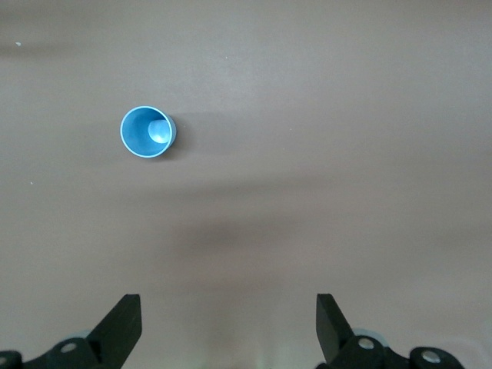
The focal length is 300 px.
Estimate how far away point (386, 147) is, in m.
0.60
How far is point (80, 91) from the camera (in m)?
0.53
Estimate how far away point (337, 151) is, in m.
0.59
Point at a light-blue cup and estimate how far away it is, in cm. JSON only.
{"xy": [147, 130], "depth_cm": 55.7}
